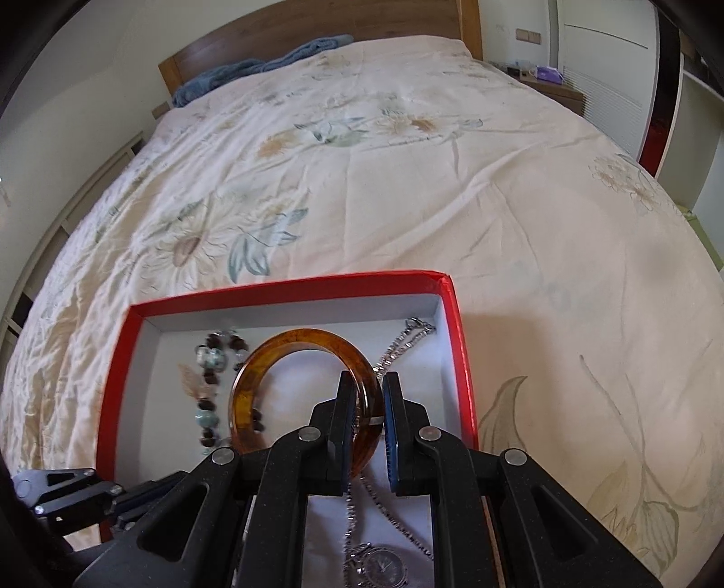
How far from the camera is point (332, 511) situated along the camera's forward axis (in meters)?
0.106

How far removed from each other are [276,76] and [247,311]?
1116 millimetres

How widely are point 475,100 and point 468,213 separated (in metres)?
0.347

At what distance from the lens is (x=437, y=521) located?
4.9 cm

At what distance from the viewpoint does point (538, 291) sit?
13.7 centimetres

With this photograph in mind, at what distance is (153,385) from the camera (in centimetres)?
15.4

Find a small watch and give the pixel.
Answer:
(380, 563)

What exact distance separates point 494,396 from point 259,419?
11.9 centimetres

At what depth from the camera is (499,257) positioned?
0.506ft

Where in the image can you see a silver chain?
[398, 342]

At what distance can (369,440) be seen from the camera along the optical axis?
0.353 ft

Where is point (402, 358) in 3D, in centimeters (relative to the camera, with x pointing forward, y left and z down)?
(13.9, -1.7, 2.5)

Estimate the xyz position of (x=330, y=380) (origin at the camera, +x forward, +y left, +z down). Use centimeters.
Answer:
(13.9, 1.9, 3.7)

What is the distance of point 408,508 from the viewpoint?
103 mm

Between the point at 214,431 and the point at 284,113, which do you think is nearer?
the point at 214,431

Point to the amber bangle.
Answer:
(298, 342)

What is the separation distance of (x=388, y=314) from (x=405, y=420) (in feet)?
0.223

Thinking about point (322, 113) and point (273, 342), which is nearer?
point (273, 342)

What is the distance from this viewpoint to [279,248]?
0.190m

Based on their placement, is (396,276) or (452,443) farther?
(396,276)
